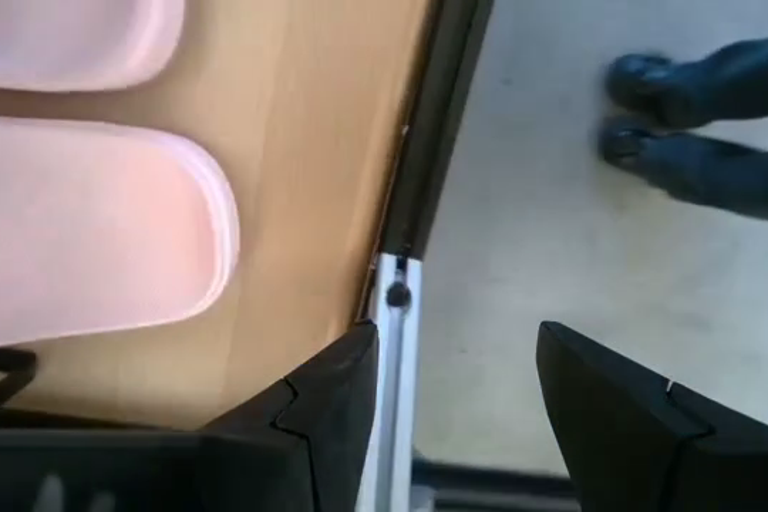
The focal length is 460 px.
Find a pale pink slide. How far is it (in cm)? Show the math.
Pixel: (91, 219)
Opposite edges: (91, 123), (91, 332)
Span in the image = 332 − 123 = 209 px
Real span ≈ 9.0 cm
Depth = focal length × real span ÷ span in the image = 460 × 9.0 ÷ 209 = 19.8 cm
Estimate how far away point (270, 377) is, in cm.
22.5
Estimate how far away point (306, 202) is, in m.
0.202
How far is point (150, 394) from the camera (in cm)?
21.6
